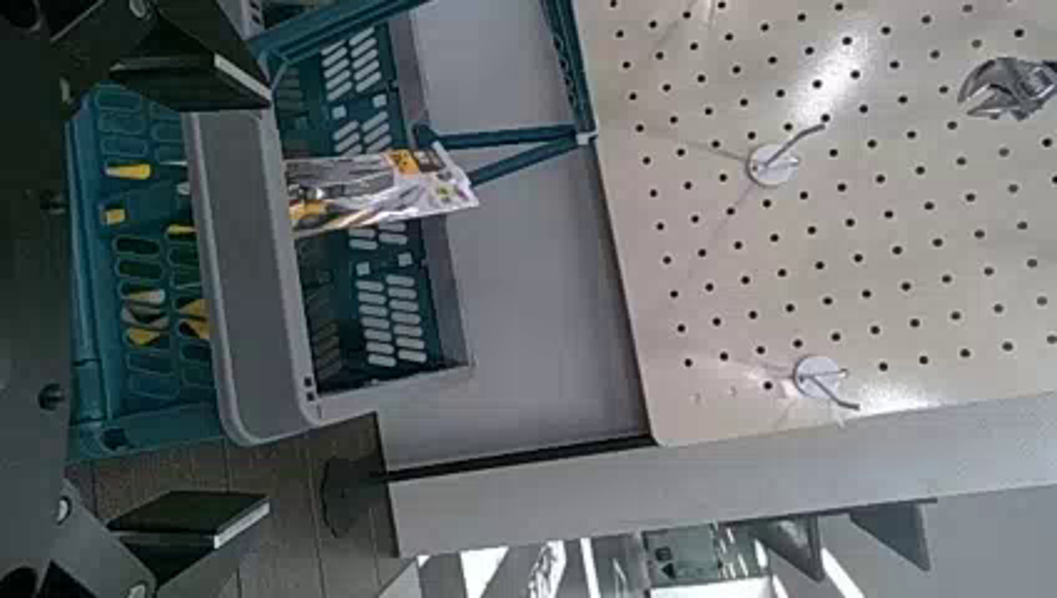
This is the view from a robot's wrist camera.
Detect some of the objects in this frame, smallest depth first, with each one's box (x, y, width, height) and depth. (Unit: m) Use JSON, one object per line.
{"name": "packaged tool", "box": [287, 145, 192, 94], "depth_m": 0.301}
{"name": "white pegboard hook", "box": [793, 356, 67, 55], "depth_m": 0.425}
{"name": "white pegboard hook", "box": [745, 125, 80, 62], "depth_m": 0.436}

